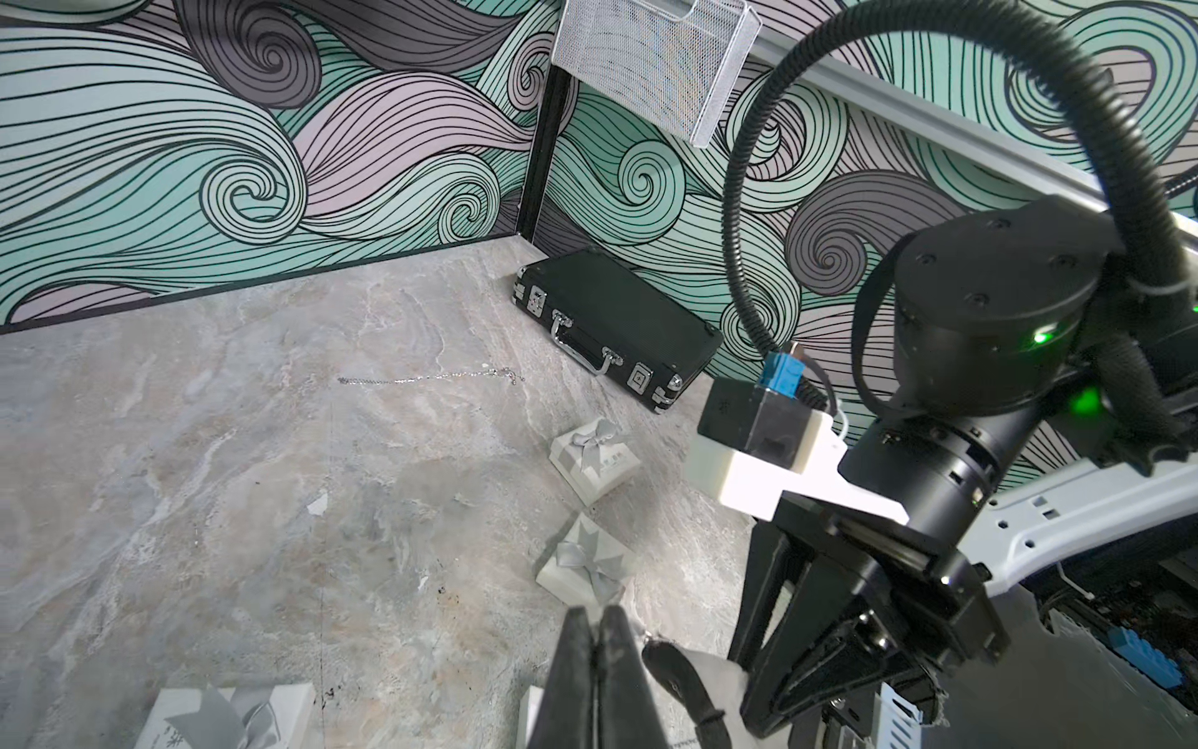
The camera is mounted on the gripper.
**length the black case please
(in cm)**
29.1

